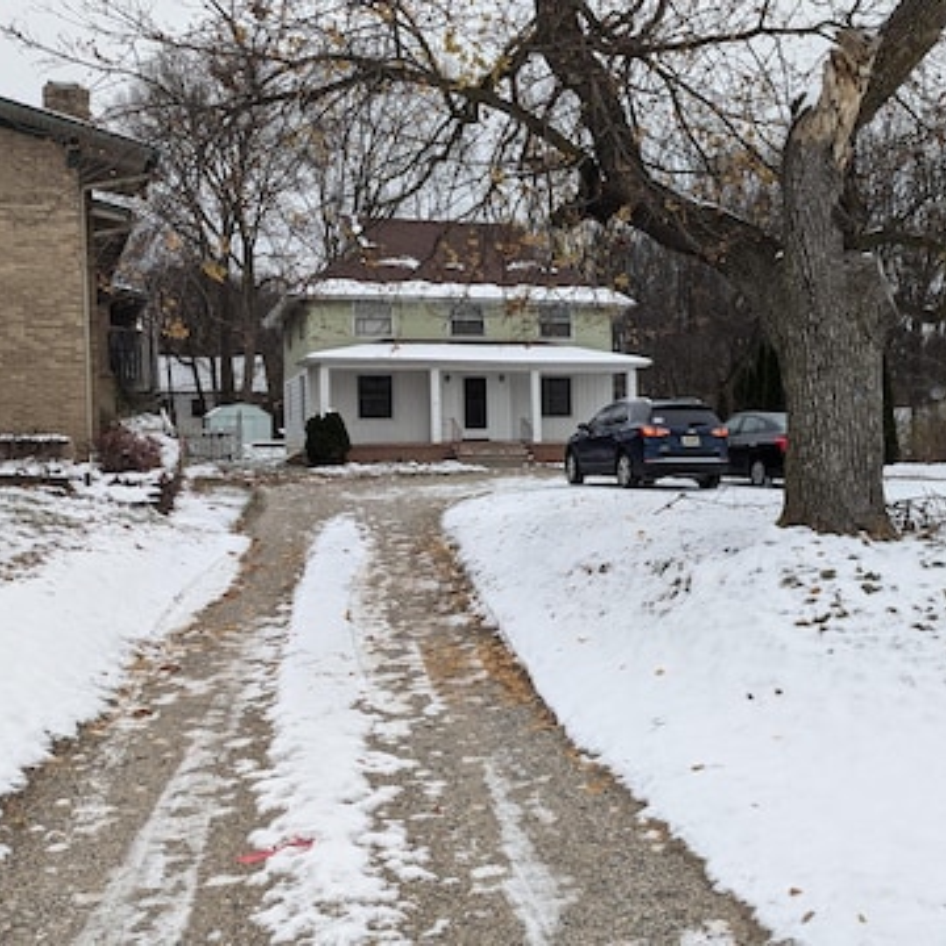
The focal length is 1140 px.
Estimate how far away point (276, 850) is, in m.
4.64
